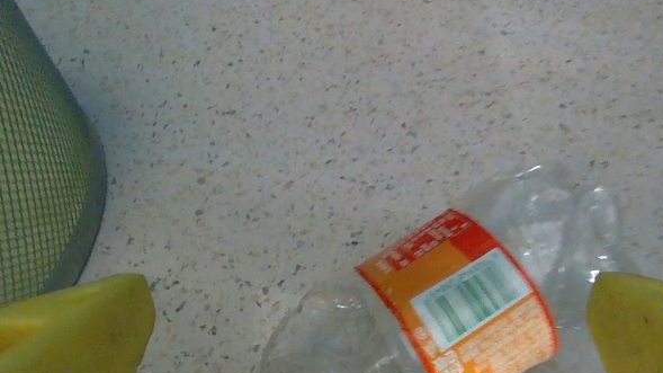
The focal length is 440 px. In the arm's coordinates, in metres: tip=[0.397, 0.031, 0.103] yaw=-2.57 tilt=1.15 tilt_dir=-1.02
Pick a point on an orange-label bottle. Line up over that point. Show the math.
Orange-label bottle: at (473, 296)
Spot straight below the gripper: (362, 346)
Gap right in the picture ≈ 0.032 m
Gap up in the picture ≈ 0.013 m
Picture right, in the arm's axes = (cos(yaw), sin(yaw)) = (cos(-2.57), sin(-2.57)) = (-0.841, -0.541)
Picture up, in the arm's axes = (-sin(yaw), cos(yaw)) = (0.541, -0.841)
Move = gap right × picture right + gap up × picture up = 0.032 × (-0.841, -0.541) + 0.013 × (0.541, -0.841) = (-0.020, -0.028) m
New position = tip + move = (0.397, 0.031) + (-0.020, -0.028) = (0.377, 0.003) m
Distance to move = √((-0.020)² + (-0.028)²) = 0.034 m
Already lined up (within 0.02 m)? 0.034 ≥ 0.02, so no
